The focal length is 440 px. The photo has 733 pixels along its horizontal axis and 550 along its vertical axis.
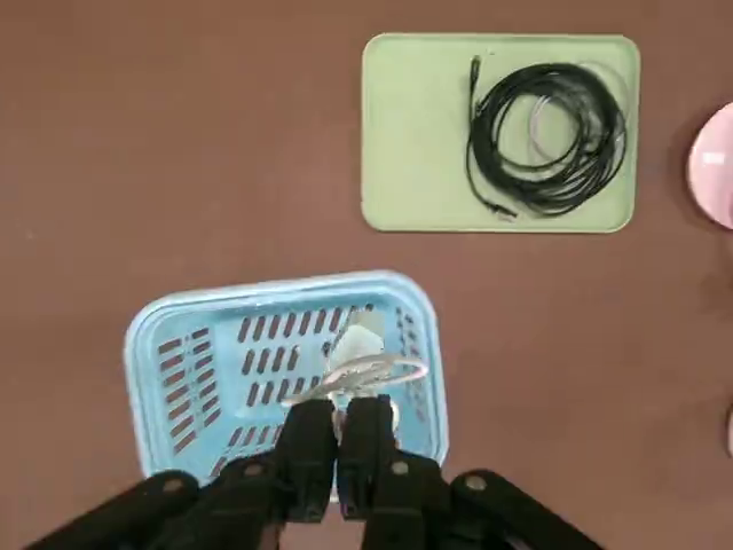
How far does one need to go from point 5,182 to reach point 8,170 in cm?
1.8

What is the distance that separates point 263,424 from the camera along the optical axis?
0.621m

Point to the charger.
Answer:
(356, 343)

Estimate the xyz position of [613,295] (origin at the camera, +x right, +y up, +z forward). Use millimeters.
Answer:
(348, -22, 631)

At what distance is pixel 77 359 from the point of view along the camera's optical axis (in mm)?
632

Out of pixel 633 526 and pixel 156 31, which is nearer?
pixel 156 31

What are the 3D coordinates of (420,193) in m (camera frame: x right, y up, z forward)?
(0.071, 0.121, 0.617)

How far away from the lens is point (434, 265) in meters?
0.626

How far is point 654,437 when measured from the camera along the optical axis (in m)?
0.647

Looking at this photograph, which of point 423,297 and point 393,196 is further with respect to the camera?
point 393,196

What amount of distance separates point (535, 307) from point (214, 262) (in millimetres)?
459

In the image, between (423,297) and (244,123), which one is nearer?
(423,297)

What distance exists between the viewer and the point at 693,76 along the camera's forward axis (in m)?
0.610

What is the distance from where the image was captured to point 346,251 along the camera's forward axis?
62.3 centimetres

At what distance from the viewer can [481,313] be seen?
2.072 feet

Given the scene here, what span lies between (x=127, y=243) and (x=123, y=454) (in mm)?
308

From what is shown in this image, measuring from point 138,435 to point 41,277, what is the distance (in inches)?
12.73

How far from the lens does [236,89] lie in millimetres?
606

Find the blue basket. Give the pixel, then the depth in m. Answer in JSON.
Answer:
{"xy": [182, 334], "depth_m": 0.535}
